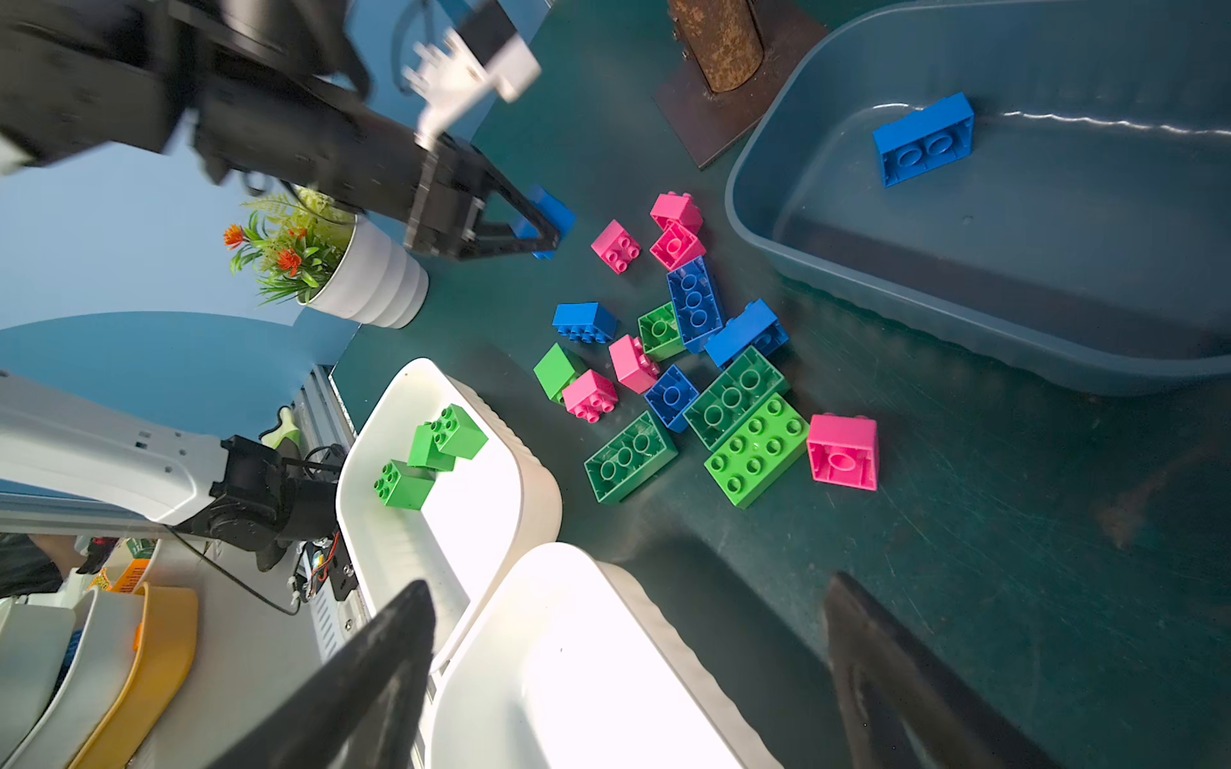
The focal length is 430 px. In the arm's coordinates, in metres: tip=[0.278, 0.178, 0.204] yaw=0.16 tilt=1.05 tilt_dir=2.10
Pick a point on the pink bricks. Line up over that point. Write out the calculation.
Pink bricks: pixel (617, 247)
Where the gripper would land: (797, 592)
Error right in the image ≈ -0.103 m
Error up in the image ≈ 0.260 m
Image right, in the arm's axes = (cos(yaw), sin(yaw)) = (cos(0.16), sin(0.16)) = (0.987, 0.159)
Image up, in the arm's axes = (-sin(yaw), cos(yaw)) = (-0.159, 0.987)
Move = error right · image right + error up · image up = -0.103 · (0.987, 0.159) + 0.260 · (-0.159, 0.987) = (-0.143, 0.240) m
Goal = tip + move = (0.278, 0.178) + (-0.143, 0.240) = (0.135, 0.418) m
Length of the move = √((-0.143)² + 0.240²) = 0.279 m
Already lined up (within 0.02 m)? 0.279 ≥ 0.02, so no
